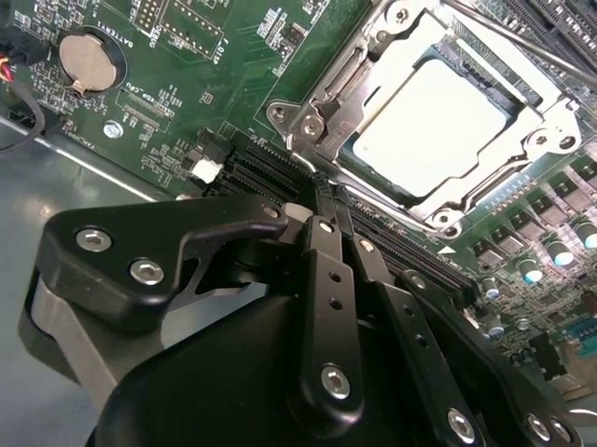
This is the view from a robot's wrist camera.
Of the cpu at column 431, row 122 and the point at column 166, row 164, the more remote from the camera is the point at column 166, row 164.
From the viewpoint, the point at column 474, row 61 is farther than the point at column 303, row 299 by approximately 0.038 metres.
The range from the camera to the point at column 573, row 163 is 0.143 metres.
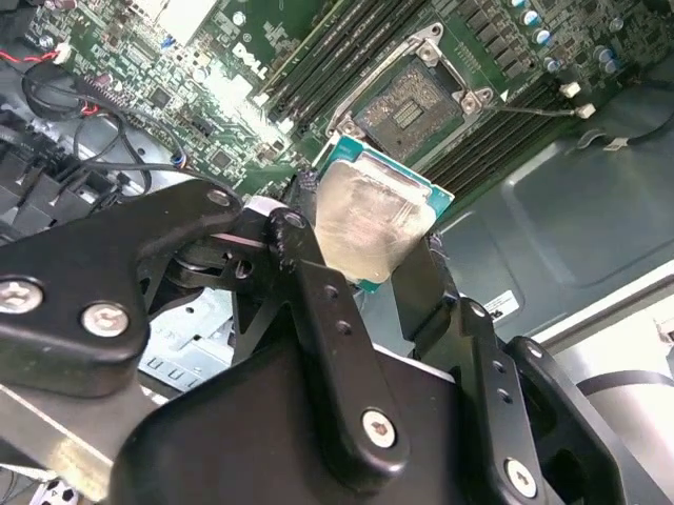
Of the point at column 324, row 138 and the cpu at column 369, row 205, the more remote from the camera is the point at column 324, row 138.
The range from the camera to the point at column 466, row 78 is 0.278 metres.
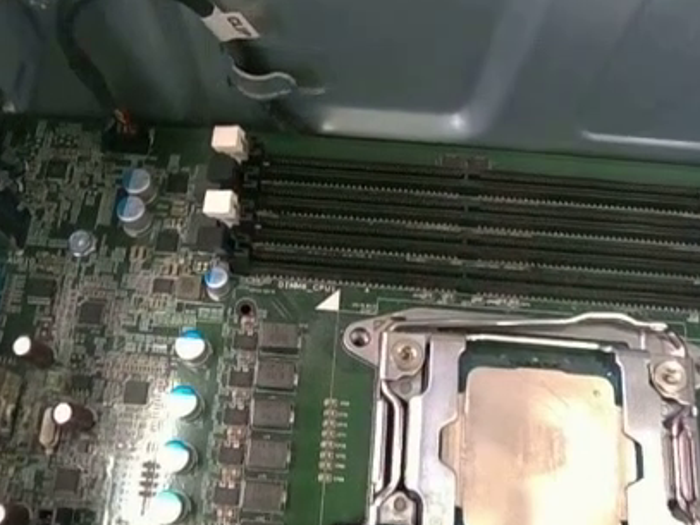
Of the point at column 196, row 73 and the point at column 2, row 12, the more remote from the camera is the point at column 196, row 73.
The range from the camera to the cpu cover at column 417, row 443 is 0.172 metres.
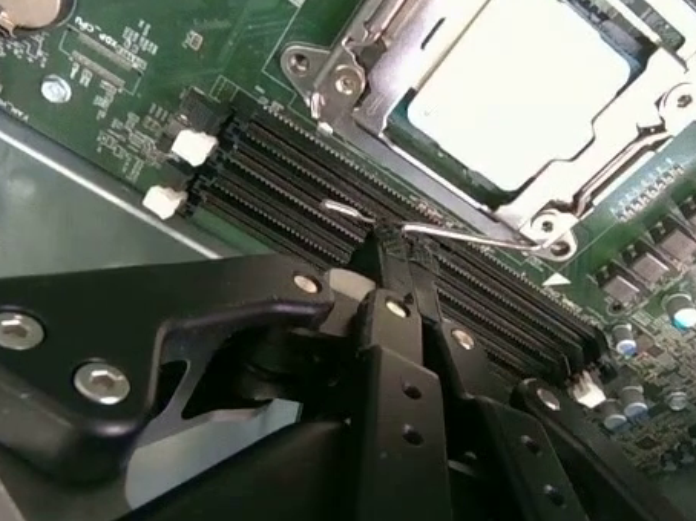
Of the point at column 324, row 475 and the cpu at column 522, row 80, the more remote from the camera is the cpu at column 522, row 80.
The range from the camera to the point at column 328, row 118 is 0.164 metres.
